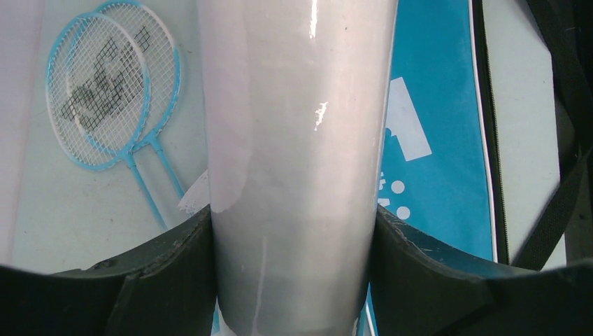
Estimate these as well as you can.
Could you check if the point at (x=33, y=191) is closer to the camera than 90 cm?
yes
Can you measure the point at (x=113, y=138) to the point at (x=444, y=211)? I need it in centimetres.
42 cm
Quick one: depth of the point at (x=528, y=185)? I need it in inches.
10 in
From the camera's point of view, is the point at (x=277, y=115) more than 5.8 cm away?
yes
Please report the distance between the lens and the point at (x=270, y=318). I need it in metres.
0.10 m
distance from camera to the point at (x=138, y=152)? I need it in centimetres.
40 cm
